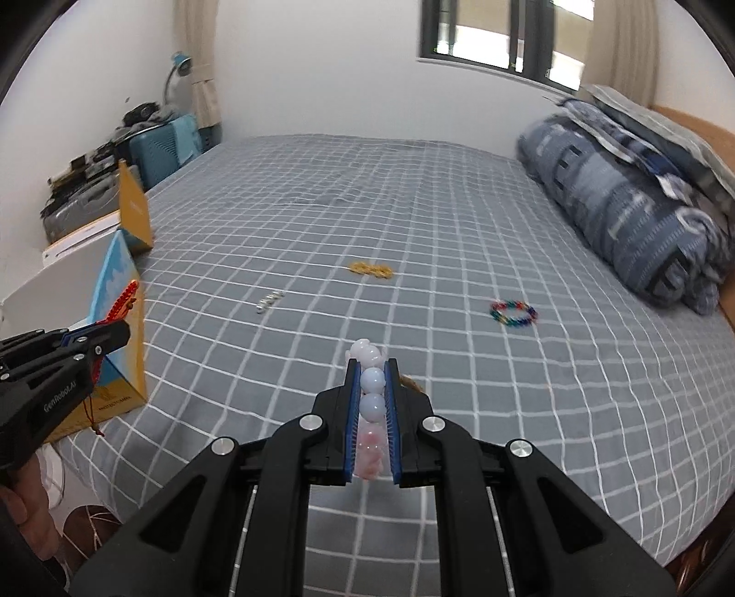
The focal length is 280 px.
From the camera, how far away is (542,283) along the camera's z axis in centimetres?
43.5

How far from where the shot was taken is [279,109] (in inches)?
40.59

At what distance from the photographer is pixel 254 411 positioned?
0.791ft

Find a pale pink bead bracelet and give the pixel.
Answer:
(368, 381)

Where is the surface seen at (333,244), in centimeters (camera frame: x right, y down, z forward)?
(-7.6, -9.9, 49.6)

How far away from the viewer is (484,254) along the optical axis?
1.654 feet

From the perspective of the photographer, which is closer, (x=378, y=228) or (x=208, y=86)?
(x=378, y=228)

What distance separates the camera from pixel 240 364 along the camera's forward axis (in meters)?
0.280

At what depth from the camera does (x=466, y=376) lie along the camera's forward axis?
28.7 cm

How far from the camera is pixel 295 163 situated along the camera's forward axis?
0.902m

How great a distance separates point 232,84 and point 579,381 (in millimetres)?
1622

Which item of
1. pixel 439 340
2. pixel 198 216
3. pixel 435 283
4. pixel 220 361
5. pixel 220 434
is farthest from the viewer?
pixel 198 216

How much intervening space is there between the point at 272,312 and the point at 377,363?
10.33 inches

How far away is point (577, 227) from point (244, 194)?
0.978m

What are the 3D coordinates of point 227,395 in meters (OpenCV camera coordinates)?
(-0.152, 0.099, 0.250)

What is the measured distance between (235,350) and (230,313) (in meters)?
0.065

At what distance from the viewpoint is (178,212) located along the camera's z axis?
615 mm

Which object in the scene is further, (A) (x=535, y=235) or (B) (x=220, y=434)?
(A) (x=535, y=235)
